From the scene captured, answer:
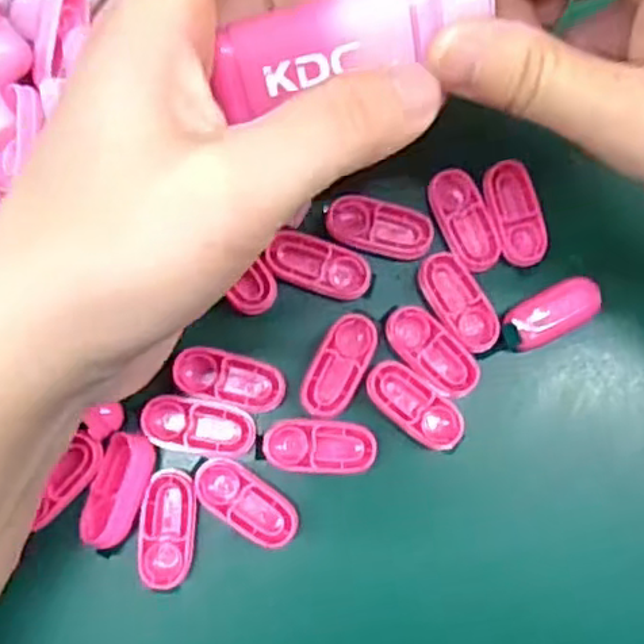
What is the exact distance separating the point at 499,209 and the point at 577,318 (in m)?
0.043

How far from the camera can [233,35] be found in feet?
0.593

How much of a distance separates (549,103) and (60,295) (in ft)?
0.381

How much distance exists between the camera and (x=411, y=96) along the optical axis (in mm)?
165

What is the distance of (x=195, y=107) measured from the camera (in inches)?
6.37

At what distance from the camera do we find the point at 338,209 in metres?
0.251

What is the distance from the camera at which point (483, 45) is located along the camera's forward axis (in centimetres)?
18.1

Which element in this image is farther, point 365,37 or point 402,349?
point 402,349

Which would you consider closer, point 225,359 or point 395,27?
point 395,27

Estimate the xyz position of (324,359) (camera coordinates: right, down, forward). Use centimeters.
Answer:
(0.1, 1.2, 24.4)

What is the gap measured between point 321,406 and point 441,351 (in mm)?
42

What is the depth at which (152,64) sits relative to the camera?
6.22 inches

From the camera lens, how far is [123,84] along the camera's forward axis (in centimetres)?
15.5

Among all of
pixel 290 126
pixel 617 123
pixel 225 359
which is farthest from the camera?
pixel 225 359

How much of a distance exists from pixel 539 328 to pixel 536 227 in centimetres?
3.3

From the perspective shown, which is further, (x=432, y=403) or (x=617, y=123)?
(x=432, y=403)

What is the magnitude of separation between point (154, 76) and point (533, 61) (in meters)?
0.085

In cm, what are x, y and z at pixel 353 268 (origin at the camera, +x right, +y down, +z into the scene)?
(1.0, -1.7, 24.7)

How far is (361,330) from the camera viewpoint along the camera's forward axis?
0.808ft

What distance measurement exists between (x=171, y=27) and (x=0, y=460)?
3.74 inches

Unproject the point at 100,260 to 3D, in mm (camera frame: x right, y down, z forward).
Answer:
(-40, -11, 146)

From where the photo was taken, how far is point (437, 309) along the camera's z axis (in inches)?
9.77

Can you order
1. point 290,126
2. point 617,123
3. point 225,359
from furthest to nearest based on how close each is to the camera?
point 225,359, point 617,123, point 290,126
